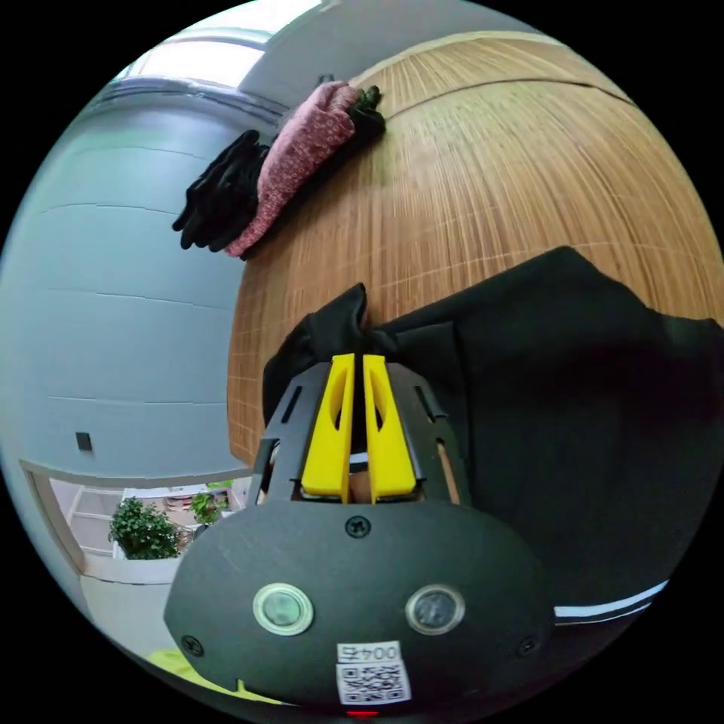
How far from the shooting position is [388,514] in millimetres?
48

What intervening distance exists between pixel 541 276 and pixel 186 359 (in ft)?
5.211

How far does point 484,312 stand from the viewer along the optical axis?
0.514ft

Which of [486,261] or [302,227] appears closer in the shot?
[486,261]

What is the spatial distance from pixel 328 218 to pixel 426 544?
0.503m

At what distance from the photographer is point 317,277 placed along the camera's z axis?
0.385 metres

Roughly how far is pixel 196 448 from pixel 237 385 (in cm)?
95.8

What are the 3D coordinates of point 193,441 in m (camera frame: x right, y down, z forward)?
(-1.137, 0.487, 1.090)

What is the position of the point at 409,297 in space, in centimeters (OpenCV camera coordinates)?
(5.6, -8.7, 24.8)

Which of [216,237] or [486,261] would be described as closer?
[486,261]

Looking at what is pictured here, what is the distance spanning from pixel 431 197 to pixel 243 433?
0.772 metres

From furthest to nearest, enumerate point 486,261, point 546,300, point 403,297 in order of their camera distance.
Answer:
point 403,297 > point 486,261 > point 546,300

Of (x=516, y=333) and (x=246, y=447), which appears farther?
(x=246, y=447)

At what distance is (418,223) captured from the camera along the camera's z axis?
0.784ft

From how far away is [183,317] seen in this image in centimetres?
103.9

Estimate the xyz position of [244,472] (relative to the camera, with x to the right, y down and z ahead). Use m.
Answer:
(-0.910, 0.794, 1.354)

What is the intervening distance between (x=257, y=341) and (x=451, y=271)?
54.3 centimetres

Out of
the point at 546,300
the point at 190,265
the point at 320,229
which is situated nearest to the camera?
the point at 546,300

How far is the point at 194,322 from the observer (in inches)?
43.36

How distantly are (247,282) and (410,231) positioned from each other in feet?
2.181

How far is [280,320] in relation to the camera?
1.582 feet

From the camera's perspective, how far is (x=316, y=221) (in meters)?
0.410

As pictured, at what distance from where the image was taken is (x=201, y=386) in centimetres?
115.6
